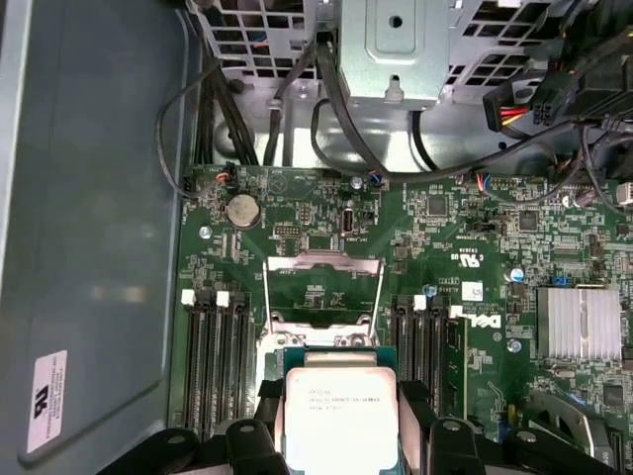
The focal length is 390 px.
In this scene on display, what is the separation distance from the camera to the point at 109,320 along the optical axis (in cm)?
17.0

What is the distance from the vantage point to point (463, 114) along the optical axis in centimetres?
26.8

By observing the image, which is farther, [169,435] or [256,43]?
[256,43]

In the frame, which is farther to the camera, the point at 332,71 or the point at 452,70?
the point at 452,70

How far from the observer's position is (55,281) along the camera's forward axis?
131 millimetres

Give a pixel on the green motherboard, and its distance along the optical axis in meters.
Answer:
[435, 248], 0.246 meters

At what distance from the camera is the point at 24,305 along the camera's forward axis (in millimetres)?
117

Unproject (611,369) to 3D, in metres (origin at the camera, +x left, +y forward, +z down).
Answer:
(-0.183, 0.239, 0.078)

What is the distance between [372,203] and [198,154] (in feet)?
0.395

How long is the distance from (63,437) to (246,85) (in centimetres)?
22.5

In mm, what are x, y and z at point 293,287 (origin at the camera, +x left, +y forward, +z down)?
(14, 244, 28)

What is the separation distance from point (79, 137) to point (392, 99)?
0.410 feet

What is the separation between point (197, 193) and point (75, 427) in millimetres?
134

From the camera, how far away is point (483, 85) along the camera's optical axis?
259 millimetres

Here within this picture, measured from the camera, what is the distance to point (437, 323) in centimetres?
23.8

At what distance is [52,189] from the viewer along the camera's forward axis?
0.123 metres

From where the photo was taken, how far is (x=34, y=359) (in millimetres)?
125

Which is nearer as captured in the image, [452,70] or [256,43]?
[256,43]
